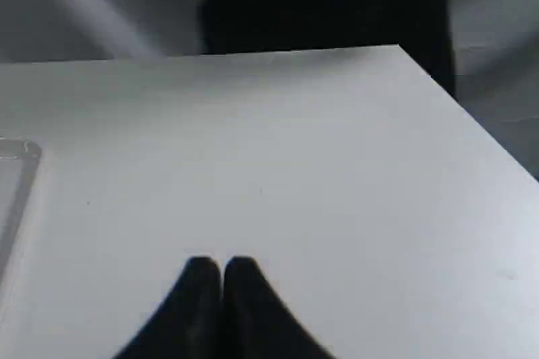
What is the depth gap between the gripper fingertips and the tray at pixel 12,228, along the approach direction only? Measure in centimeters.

26.3

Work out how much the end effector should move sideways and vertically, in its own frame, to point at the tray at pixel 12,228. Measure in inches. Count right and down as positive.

-5.6, 4.6

